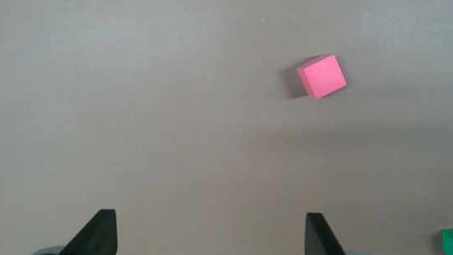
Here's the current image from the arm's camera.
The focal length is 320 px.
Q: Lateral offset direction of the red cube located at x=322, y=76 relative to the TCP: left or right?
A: From what I can see, right.
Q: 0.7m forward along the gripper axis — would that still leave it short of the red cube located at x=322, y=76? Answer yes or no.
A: No.
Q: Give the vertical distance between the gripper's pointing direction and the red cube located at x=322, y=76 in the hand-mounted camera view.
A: Nudge it 0.085m up.
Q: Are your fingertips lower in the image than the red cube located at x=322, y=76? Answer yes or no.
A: Yes.
